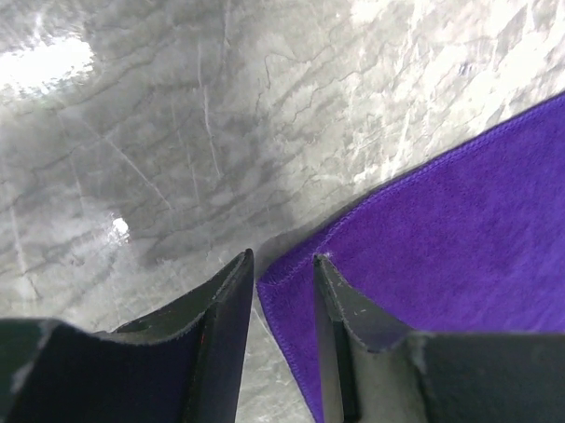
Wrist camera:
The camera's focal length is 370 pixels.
Q: In this picture, the purple towel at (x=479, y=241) is left of the gripper or right?
a: left
b: right
A: b: right
Q: Find the depth of the purple towel.
a: 151 millimetres
b: 224 millimetres
A: b: 224 millimetres
